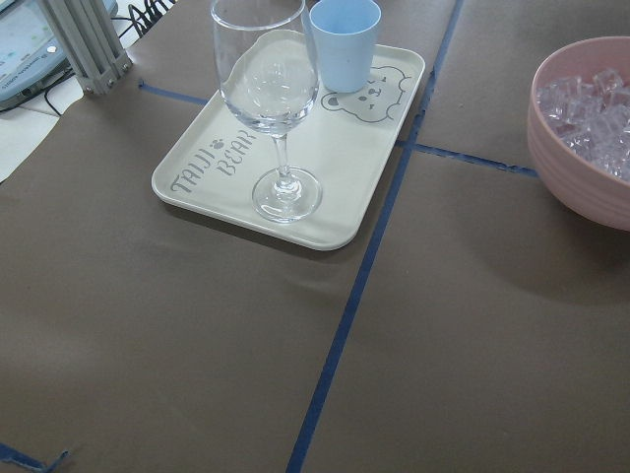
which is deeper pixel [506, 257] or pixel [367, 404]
Pixel [506, 257]
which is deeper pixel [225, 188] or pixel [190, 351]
Pixel [225, 188]
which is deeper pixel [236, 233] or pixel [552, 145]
Pixel [236, 233]
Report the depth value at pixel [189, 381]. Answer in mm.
363 millimeters
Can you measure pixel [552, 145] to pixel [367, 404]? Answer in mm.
250 millimeters
